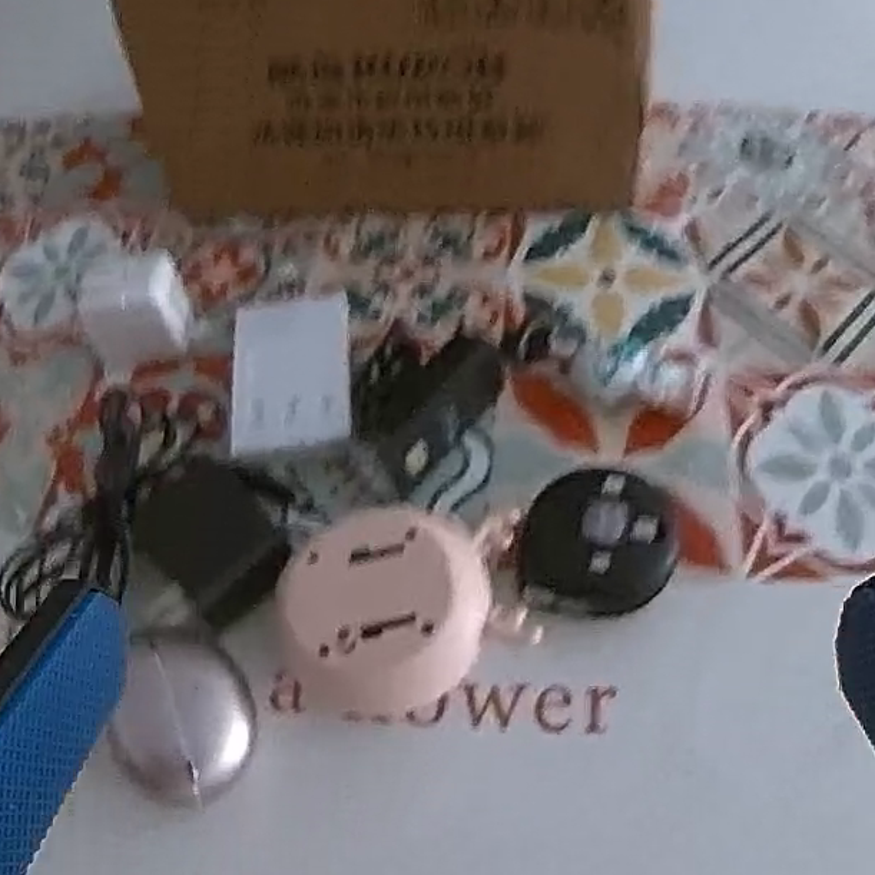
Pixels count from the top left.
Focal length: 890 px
Input: Across the image, toward the silver oval mouse, which way does the open brown cardboard box seen at (385, 23) need to go? Left or right?
Output: left
Input: Which way, left or right, should the white flat rectangular hub be dragged across the image to reach the white cube charger?
Output: left
Input: Which way, up or down in the image, would the white flat rectangular hub have to slide to end up at the open brown cardboard box seen at (385, 23)?
Output: up
Input: Does the width of the white flat rectangular hub fall short of 23 millimeters?
Output: no
